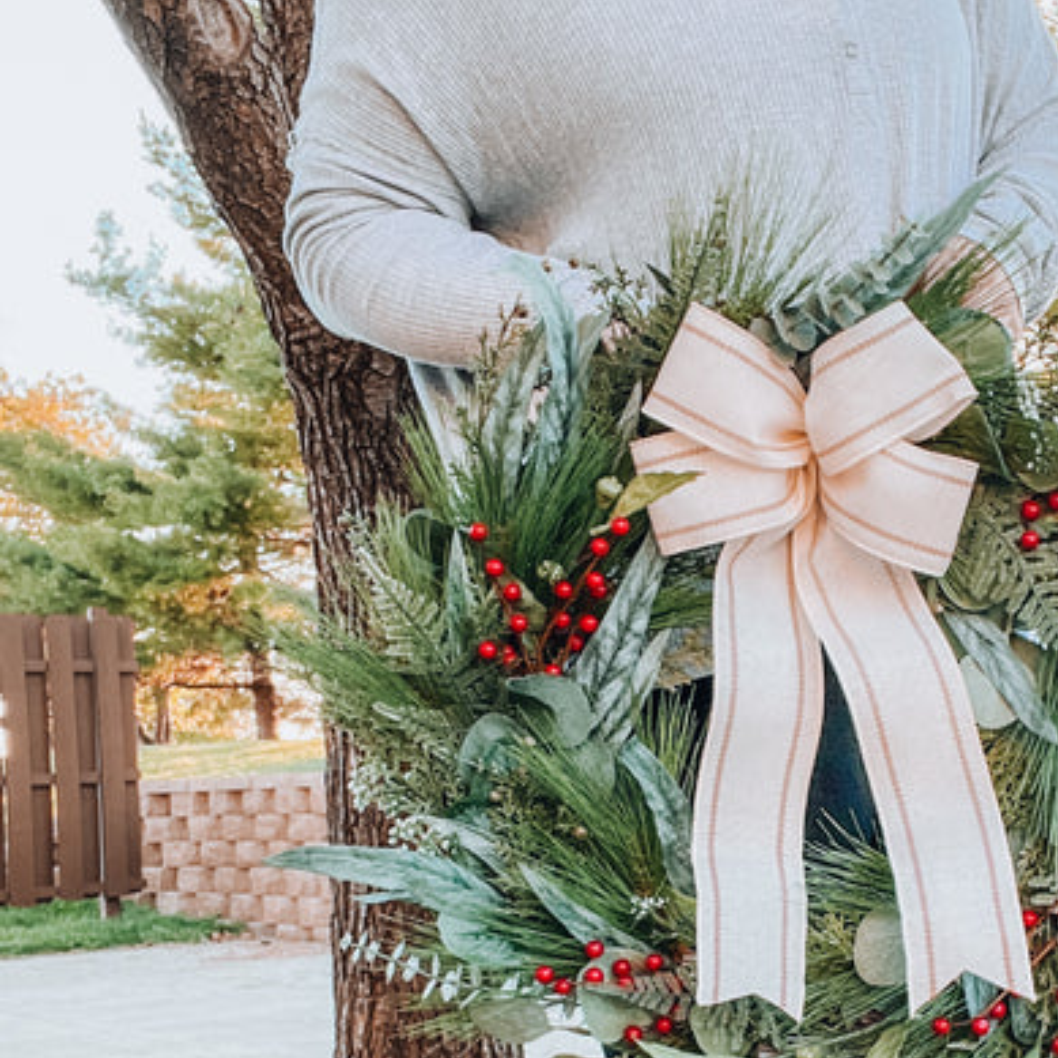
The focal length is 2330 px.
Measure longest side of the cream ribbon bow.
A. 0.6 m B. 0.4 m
B.
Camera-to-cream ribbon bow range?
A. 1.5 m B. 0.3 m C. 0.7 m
A.
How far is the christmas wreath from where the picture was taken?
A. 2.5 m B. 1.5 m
B.
